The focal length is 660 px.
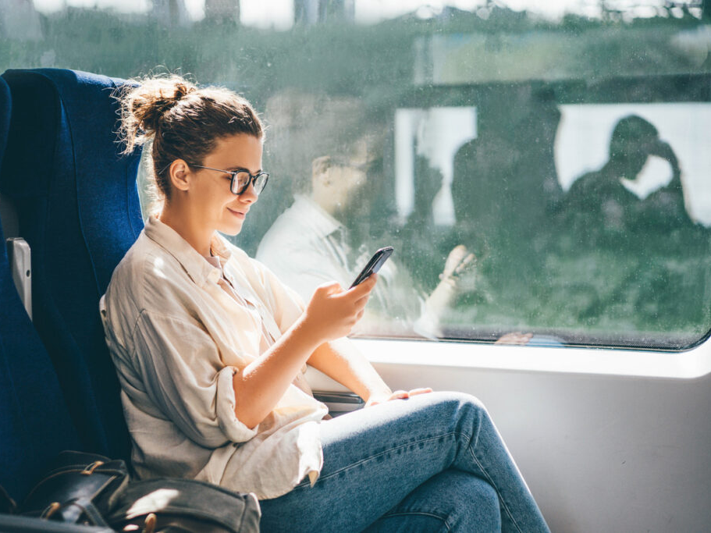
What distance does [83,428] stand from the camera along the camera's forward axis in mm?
1330

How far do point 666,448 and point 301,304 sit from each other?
40.5 inches

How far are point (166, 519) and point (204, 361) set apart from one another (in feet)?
1.03

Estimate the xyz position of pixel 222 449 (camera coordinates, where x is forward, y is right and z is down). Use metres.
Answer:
(1.32, -0.27, 0.37)

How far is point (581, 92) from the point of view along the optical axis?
1.79 meters

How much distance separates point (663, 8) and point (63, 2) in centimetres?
177

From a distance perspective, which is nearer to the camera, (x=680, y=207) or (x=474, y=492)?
(x=474, y=492)

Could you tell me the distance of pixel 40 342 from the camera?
1.26m

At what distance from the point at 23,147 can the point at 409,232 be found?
3.43ft

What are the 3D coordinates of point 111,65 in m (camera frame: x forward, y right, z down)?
(2.06, -0.77, -0.63)

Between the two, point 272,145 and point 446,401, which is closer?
point 446,401

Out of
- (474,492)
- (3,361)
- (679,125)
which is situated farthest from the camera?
(679,125)

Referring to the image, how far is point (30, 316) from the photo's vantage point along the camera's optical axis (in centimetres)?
132

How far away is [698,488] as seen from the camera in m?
1.74

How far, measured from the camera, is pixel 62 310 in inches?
53.7

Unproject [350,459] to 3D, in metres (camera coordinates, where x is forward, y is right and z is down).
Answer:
(1.33, -0.01, 0.39)

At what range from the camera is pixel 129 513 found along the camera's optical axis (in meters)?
1.06

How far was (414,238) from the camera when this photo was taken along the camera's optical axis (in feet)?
6.36

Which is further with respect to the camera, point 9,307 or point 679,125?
point 679,125

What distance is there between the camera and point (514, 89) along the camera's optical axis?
183 cm

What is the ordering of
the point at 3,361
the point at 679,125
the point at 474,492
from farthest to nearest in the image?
1. the point at 679,125
2. the point at 474,492
3. the point at 3,361

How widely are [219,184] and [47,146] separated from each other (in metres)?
0.35

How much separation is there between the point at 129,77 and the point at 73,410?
3.75 feet
